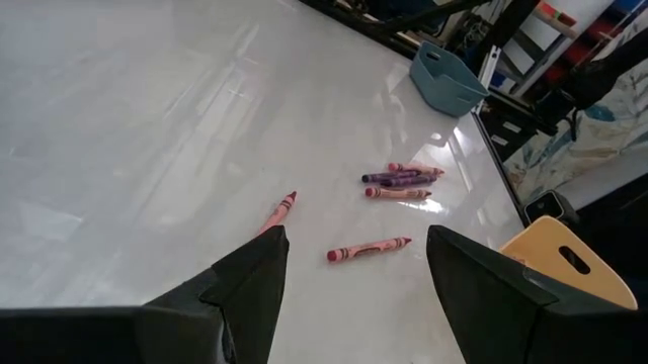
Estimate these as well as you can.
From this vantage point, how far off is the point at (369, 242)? About 30.1 centimeters
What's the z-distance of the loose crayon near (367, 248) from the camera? About 28.0 centimeters
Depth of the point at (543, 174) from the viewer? About 238.7 centimeters
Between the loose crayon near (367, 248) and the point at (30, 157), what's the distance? About 24.8 centimeters
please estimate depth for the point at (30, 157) About 21.1 centimeters
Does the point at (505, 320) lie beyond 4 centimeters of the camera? Yes
